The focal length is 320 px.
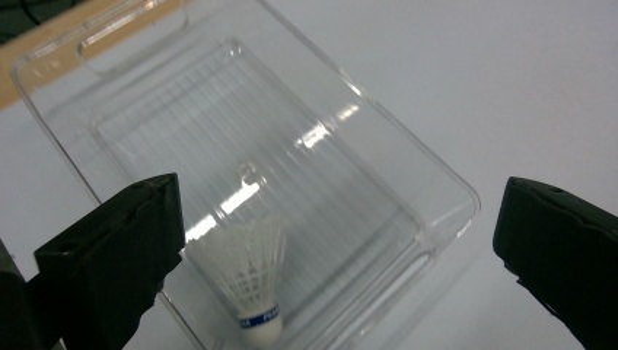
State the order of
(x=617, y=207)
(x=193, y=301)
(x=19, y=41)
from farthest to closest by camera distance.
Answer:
(x=19, y=41)
(x=617, y=207)
(x=193, y=301)

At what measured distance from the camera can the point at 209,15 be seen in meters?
0.309

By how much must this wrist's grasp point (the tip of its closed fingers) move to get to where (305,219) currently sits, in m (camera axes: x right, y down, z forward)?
(-0.013, 0.026, 0.130)

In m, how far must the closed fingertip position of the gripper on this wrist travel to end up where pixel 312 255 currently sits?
0.132

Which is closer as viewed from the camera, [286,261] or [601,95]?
[286,261]

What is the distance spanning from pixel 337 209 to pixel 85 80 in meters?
0.250

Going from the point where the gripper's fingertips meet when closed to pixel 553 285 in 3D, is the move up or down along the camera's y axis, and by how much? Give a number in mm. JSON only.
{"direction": "down", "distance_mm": 17}

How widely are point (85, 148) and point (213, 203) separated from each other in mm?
119

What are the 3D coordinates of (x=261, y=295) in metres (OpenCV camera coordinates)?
(-0.030, 0.076, 0.200)

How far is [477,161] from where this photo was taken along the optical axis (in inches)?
10.36

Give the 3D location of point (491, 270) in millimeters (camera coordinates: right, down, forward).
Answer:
(135, 70, 233)

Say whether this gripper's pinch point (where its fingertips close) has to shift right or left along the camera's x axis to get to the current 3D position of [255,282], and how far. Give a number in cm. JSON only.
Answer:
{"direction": "left", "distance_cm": 4.6}

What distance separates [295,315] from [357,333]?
0.147 ft

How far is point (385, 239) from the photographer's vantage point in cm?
23.9

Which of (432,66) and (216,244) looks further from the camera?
(432,66)

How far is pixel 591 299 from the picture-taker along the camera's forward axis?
6.4 centimetres

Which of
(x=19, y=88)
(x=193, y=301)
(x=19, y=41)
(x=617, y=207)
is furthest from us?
(x=19, y=41)

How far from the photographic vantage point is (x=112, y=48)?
292 mm

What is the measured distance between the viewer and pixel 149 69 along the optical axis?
28.6 cm

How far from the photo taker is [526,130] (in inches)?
10.80

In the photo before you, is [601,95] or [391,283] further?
[601,95]

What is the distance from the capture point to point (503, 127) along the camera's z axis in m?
0.275

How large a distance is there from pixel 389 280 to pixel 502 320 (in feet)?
0.269

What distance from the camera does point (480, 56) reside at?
301 mm

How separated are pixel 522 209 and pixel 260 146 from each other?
0.211 meters

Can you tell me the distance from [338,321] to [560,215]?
0.594ft

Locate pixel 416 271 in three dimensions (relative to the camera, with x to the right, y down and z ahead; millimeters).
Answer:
(79, 71, 232)
